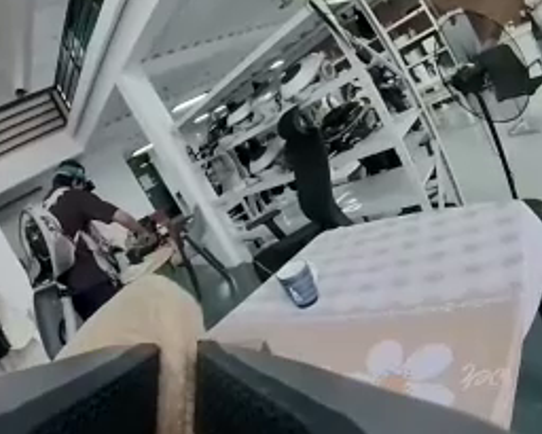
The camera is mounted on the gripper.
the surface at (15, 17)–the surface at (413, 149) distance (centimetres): 625
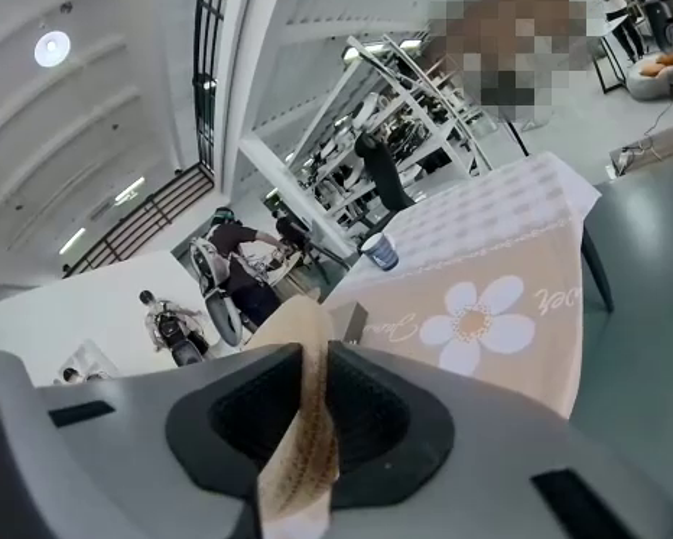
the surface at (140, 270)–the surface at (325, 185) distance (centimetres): 349
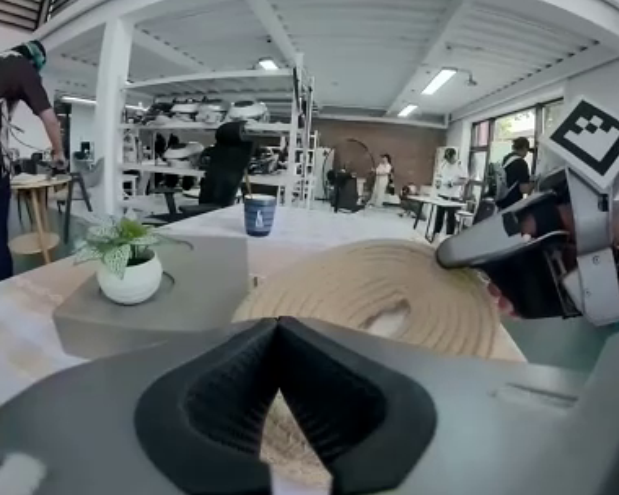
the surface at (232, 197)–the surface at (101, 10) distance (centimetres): 282
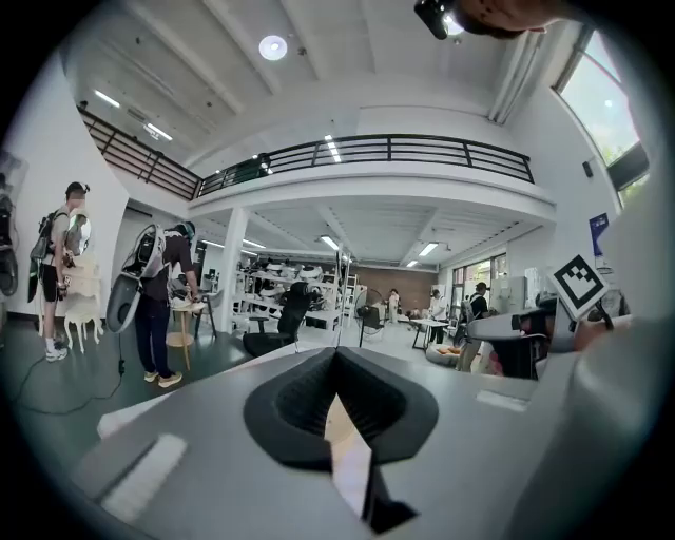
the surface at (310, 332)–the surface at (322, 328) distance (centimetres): 36
